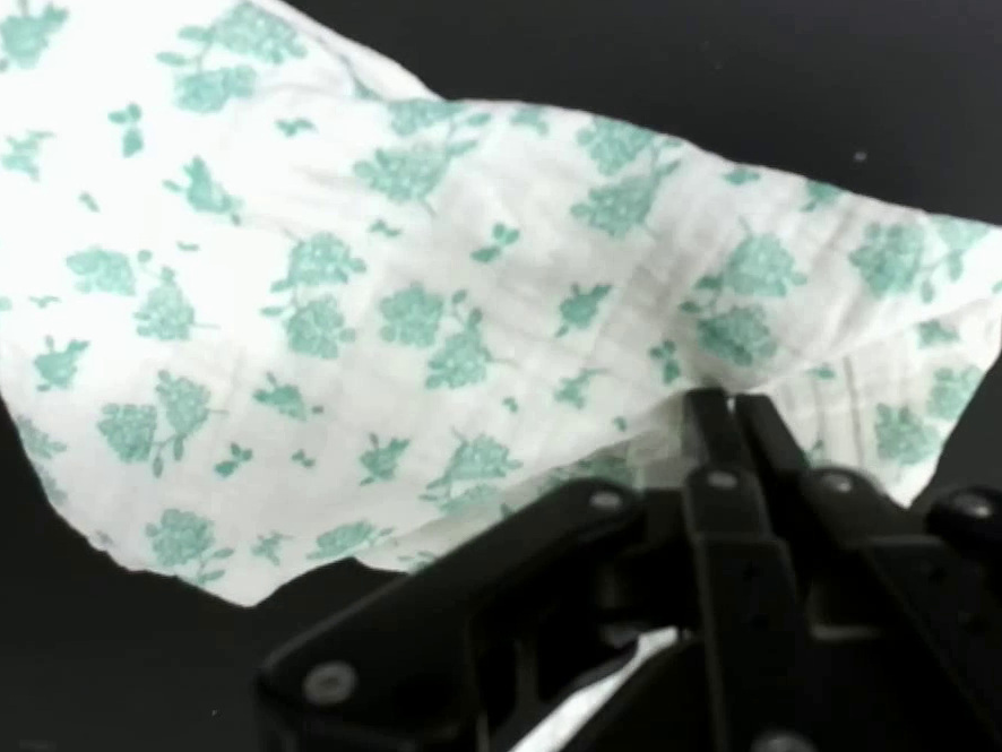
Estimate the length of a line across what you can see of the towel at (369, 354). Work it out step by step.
Actual size ~ 10.9 cm
Edges: (293, 580), (456, 101)
Size in pixels = sqrt((456 - 293)**2 + (580 - 101)**2) = 506 px
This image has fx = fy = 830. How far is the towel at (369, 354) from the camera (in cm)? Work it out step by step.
Distance from the camera = focal length * actual size / size in pixels = 830 * 10.9 / 506 = 17.9 cm
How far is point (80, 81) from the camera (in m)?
0.151
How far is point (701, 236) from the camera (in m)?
0.159
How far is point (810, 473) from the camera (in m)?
0.131
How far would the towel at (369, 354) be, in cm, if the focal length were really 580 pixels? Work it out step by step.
Distance from the camera = focal length * actual size / size in pixels = 580 * 10.9 / 506 = 12.5 cm
